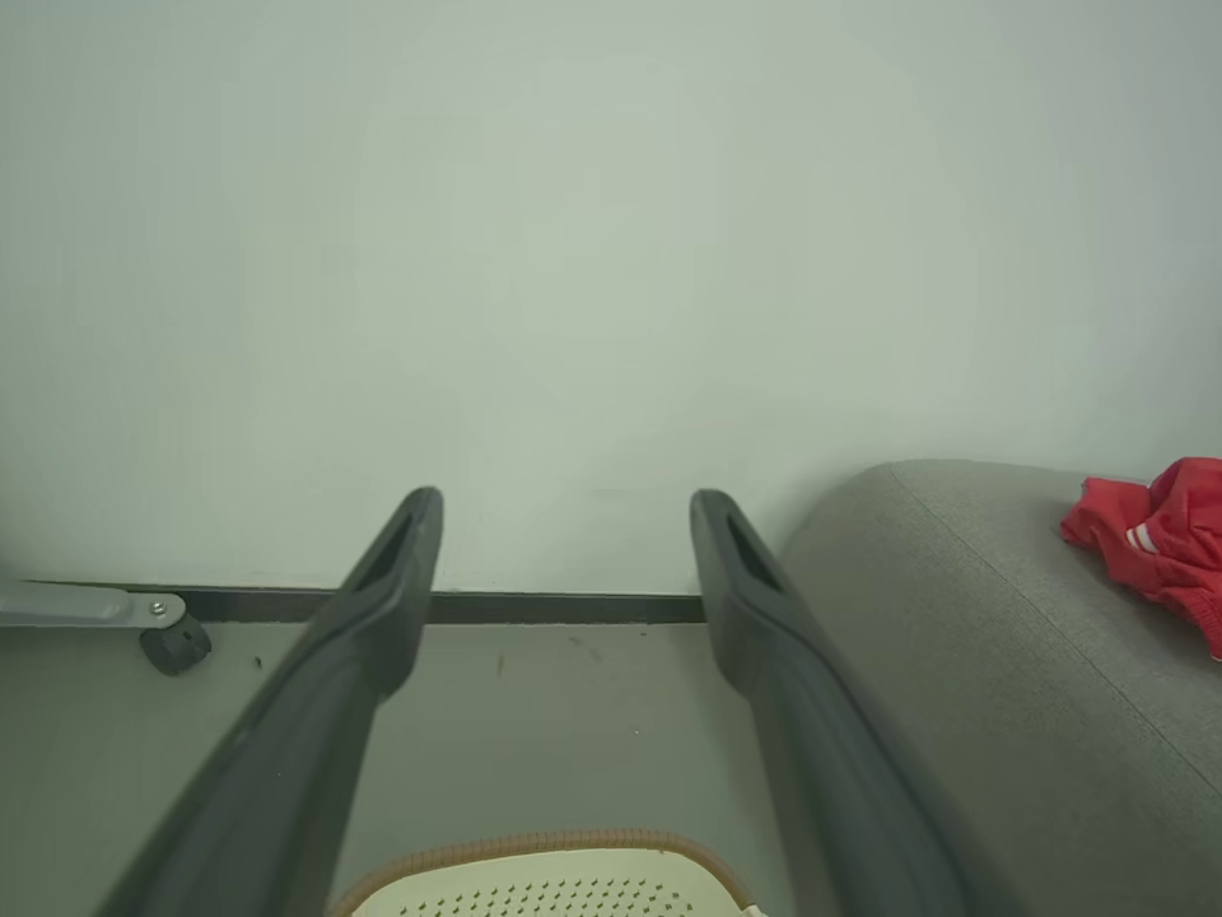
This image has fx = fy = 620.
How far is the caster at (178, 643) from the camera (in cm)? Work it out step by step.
Physical size ≈ 6.6 cm
Opposite edges: (147, 659), (204, 631)
Apparent size = √((204 − 147)² + (659 − 631)²) = 64 px
Distance from the camera = focal length × physical size ÷ apparent size = 620 × 6.6 ÷ 64 = 63.9 cm
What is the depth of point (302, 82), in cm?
43.2
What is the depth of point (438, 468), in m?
0.660
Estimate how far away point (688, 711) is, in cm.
77.3
